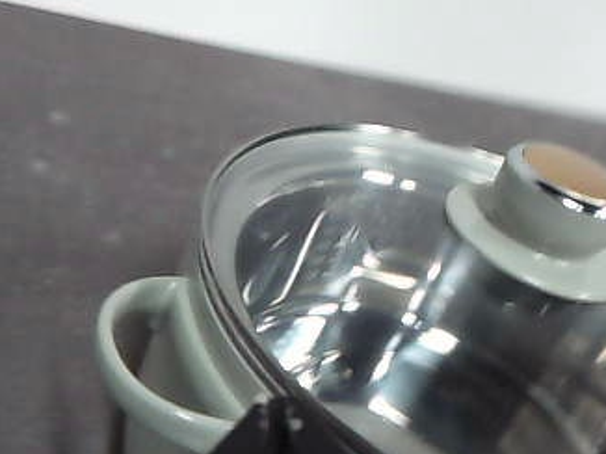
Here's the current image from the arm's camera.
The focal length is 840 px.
Q: Are my finger tips less than 22in off from the lid? Yes or no?
A: Yes
